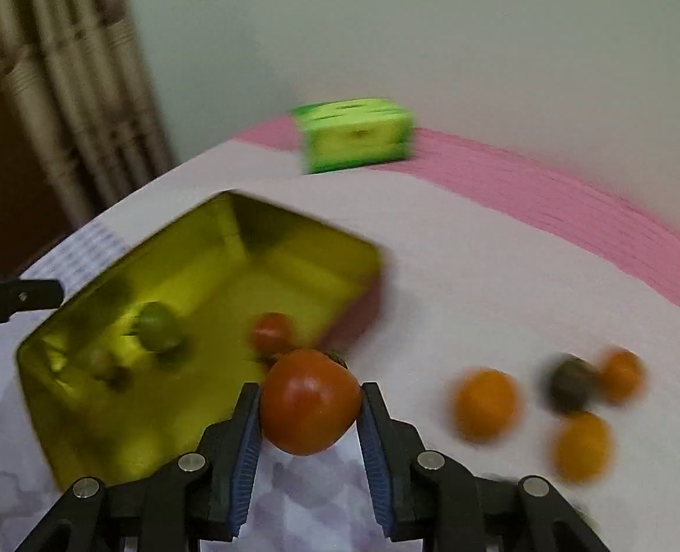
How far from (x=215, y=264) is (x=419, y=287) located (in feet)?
0.558

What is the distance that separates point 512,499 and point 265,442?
0.150 metres

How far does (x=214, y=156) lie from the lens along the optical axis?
48.5cm

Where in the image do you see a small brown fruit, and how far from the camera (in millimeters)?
(108, 366), 203 millimeters

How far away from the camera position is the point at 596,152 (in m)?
0.342

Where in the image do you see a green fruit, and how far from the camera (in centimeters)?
(159,326), 21.6 centimeters

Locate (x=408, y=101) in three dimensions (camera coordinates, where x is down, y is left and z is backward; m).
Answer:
(-0.259, -0.105, -0.484)

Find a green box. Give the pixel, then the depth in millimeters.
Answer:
(356,141), 390 millimeters

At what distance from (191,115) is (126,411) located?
0.909 m

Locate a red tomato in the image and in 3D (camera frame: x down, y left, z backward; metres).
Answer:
(309,401), at (0.036, 0.008, -0.099)

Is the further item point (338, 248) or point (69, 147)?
point (69, 147)

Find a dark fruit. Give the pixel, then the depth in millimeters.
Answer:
(572, 384), 168 millimeters

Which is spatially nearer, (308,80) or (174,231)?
(174,231)

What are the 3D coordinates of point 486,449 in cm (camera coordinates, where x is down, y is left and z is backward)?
(9.3, -8.3, -16.9)

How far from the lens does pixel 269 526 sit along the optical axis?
0.146 meters

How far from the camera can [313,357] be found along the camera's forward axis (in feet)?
0.360

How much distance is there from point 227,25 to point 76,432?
75.3 cm

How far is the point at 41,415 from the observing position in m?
0.156

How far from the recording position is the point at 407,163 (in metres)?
0.412

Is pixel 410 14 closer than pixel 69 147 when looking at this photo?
Yes

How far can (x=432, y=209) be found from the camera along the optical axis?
0.334 m

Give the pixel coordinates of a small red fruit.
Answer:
(272, 332)

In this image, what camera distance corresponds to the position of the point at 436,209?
33.5 cm
